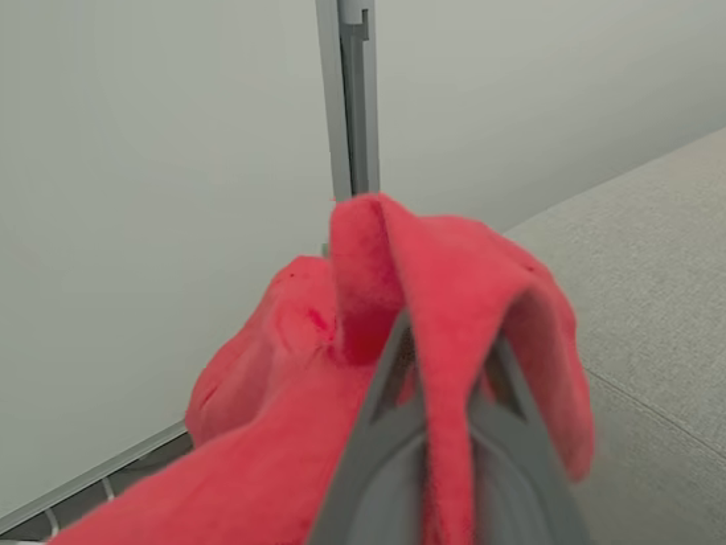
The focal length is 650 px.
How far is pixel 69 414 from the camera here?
702 mm

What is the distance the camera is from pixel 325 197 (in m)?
0.783

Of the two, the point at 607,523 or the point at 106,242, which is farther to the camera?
the point at 106,242

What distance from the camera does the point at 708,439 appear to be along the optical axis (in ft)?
1.231

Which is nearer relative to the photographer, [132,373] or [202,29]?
[202,29]

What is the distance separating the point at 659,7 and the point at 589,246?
668 millimetres

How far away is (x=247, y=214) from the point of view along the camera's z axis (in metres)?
0.731

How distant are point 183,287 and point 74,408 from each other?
6.34 inches

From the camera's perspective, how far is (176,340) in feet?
2.441

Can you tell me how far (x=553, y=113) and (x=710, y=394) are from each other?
657mm

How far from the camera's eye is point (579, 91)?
970mm

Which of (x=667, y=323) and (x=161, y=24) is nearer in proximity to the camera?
(x=667, y=323)

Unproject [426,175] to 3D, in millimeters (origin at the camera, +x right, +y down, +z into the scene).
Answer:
(88, -132, 871)

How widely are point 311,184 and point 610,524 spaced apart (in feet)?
1.631

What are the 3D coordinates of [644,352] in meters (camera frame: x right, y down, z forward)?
(0.199, 0.057, 0.430)

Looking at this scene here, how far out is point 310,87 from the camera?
71.1 centimetres

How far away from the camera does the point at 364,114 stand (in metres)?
0.765

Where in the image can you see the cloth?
(250, 535)
